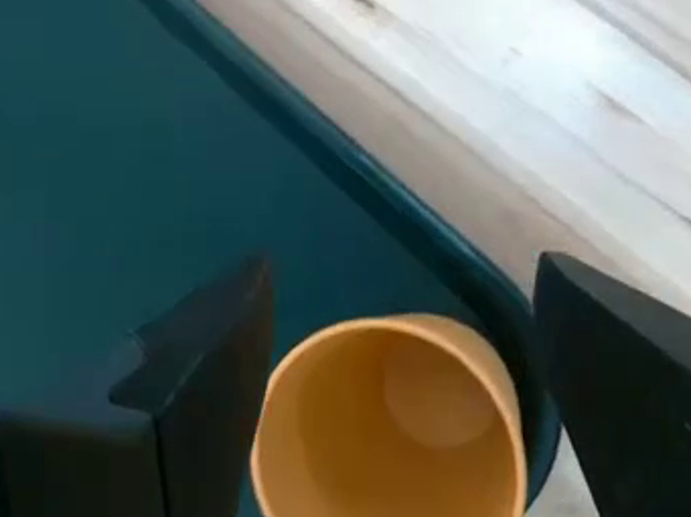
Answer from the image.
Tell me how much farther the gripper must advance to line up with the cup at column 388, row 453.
Around 4 in forward.
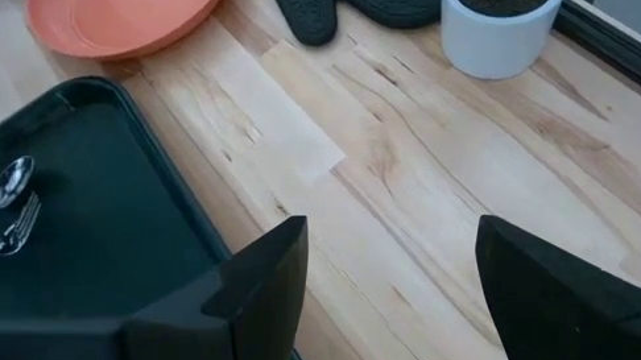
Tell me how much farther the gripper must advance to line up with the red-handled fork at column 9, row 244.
Around 10 in forward.
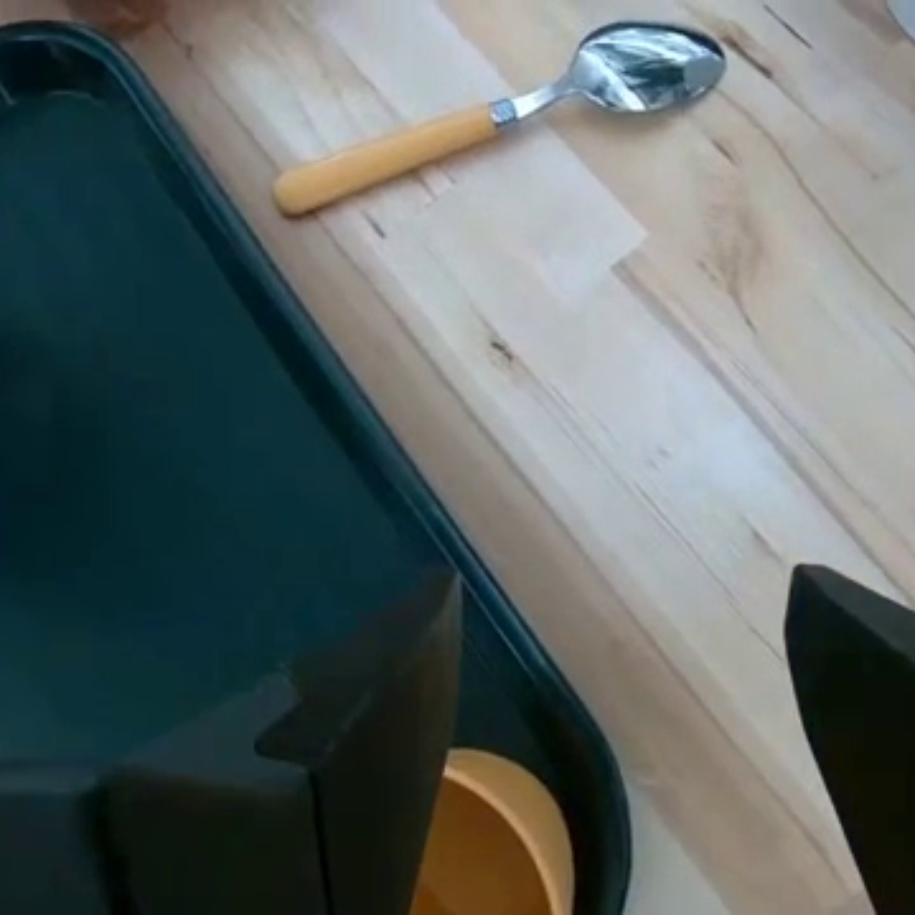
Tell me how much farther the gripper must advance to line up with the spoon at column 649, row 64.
Around 11 in forward.
